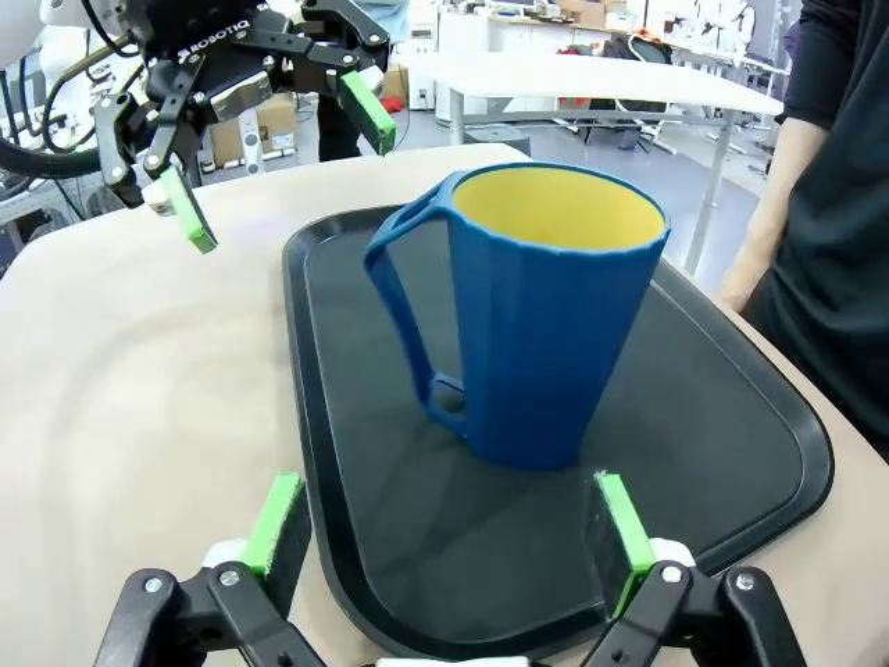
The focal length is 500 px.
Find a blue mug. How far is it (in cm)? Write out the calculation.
Position in the image: (547, 225)
Edges: (368, 244), (621, 348)
Span in the image = sqrt((621 - 368)^2 + (348 - 244)^2) = 274 px
Actual span: about 10.1 cm
Depth = focal length * actual span / span in the image = 500 * 10.1 / 274 = 18.4 cm
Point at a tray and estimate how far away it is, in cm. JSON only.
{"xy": [454, 559], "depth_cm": 18.9}
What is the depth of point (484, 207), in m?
0.19
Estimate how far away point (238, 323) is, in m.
0.31
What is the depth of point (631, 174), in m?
2.95
